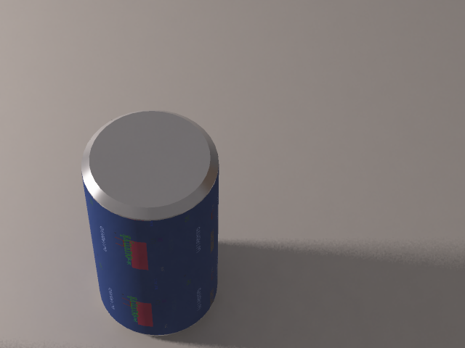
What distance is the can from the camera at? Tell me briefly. Roughly 0.527 m from the viewpoint.
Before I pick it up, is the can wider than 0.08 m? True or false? False.
